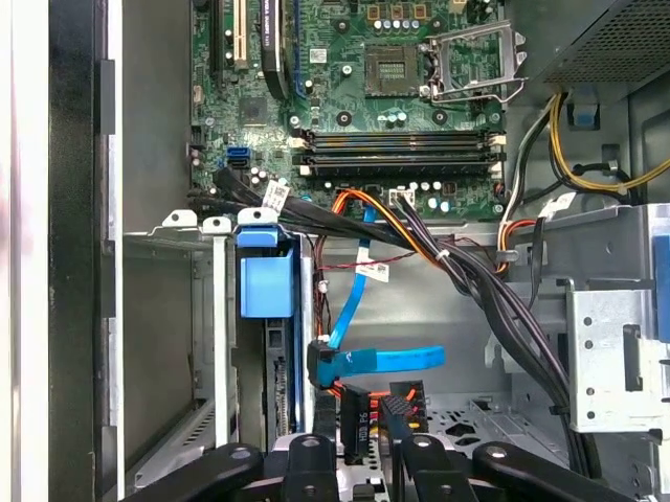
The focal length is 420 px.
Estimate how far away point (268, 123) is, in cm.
32.6
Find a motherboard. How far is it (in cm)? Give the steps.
Location: (315, 93)
Endpoints: (193, 110), (503, 110)
Apparent span = 503 − 193 = 310 px
True span ≈ 24.4 cm
Distance = focal length × true span / apparent span = 420 × 24.4 / 310 = 33.1 cm
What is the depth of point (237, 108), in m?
0.326
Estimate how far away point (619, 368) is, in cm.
17.7
